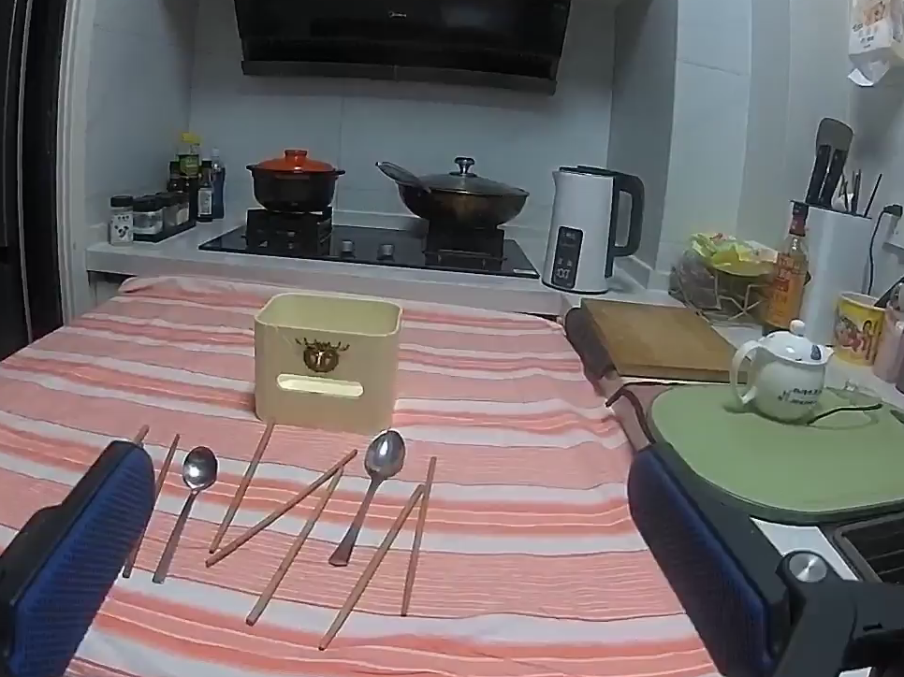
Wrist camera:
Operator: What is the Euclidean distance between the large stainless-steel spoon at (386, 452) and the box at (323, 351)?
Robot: 5.1 inches
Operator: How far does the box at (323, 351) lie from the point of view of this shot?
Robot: 24.4 inches
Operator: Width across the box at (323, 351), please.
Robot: 6.2 inches
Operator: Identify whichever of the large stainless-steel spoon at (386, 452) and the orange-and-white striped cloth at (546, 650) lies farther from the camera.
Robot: The large stainless-steel spoon
